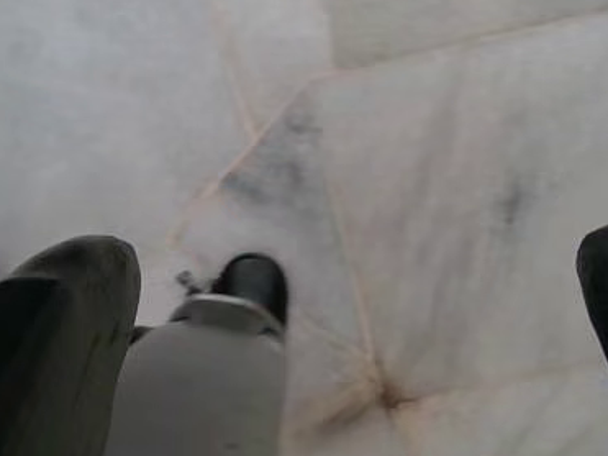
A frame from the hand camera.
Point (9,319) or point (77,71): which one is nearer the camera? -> point (9,319)
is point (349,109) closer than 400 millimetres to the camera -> no
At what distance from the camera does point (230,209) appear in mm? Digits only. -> 611
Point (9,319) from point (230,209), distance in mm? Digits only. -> 547
